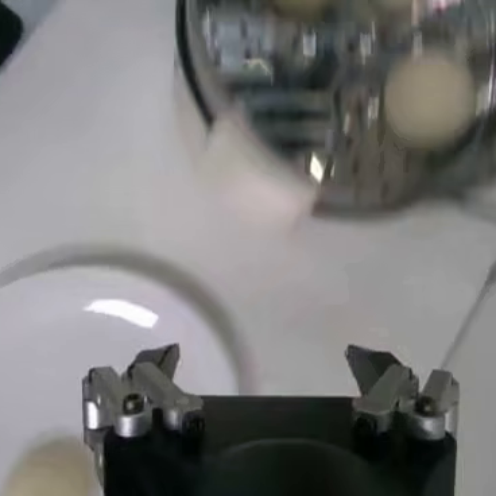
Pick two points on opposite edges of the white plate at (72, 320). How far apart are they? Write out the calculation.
Actual size ≈ 16.3 cm
Edge pixels: (9, 285), (74, 436)
Size in pixels = √((74 - 9)² + (436 - 285)²) = 164 px
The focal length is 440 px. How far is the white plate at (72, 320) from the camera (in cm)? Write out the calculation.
Depth = focal length × actual size / size in pixels = 440 × 16.3 / 164 = 43.7 cm
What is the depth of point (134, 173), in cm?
46.5
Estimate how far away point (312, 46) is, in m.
0.36
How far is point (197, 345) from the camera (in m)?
0.47
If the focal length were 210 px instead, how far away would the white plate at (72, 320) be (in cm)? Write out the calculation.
Depth = focal length × actual size / size in pixels = 210 × 16.3 / 164 = 20.9 cm
